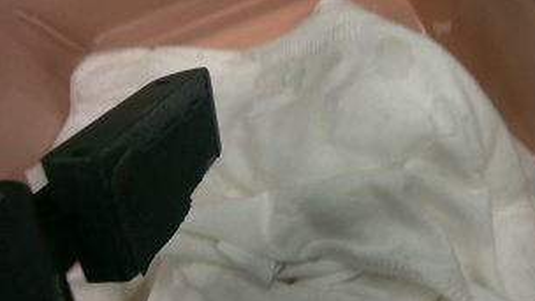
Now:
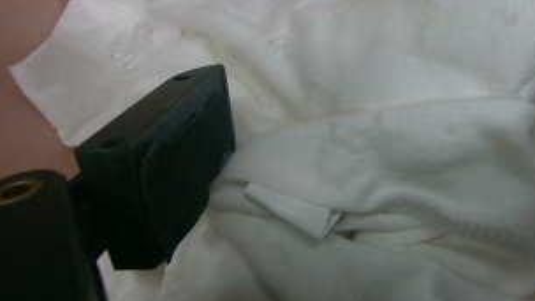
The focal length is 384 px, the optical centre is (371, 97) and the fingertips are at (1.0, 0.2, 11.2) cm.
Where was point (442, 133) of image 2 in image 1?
[348, 196]
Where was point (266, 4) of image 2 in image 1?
[224, 116]
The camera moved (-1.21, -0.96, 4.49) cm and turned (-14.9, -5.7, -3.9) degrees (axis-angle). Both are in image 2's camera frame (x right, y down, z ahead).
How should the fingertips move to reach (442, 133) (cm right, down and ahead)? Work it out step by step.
Same point in image 1: (348, 196)
Lens distortion: small
Without the rotation = (348, 196) rotated by (14.9, 5.7, 3.9) degrees = (383, 94)
Parallax in x = 383 - 442 = -59 px
Pixels from centre = 383 - 371 = 12 px
Depth = (focal length * move right - pixels from centre * move ahead) / parallax = (384 * (-1.21) - 12 * 4.49) / (-59) = (-464.64 - 53.88) / (-59) = -518.52 / (-59) = 8.8 cm
Right of the camera = (x - centre x) * depth / focal length = (442 - 371) * 8.8 / 384 = 1.6 cm
Down from the camera = (y - centre y) * depth / focal length = (133 - 97) * 8.8 / 384 = 0.8 cm
Offset = (right, down, depth) - fingertips = (1.6, 0.8, 8.8) - (1.0, 0.2, 11.2) = (0.6, 0.6, -2.4) cm
Between the fingers? yes
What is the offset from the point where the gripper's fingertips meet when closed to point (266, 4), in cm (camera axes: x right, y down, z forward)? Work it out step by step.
Same point in image 1: (224, 116)
Lens distortion: small
Without the rotation = (224, 116) rotated by (14.9, 5.7, 3.9) degrees = (266, 7)
Parallax in y = 7 - 4 = 3 px, too small to triangulate
Depth: about 11.1 cm
Right of the camera = (x - centre x) * depth / focal length = (266 - 371) * 11.1 / 384 = -3.0 cm
Down from the camera = (y - centre y) * depth / focal length = (4 - 97) * 11.1 / 384 = -2.7 cm
Offset = (right, down, depth) - fingertips = (-3.0, -2.7, 11.1) - (1.0, 0.2, 11.2) = (-4.0, -2.9, -0.1) cm
Between the fingers? no
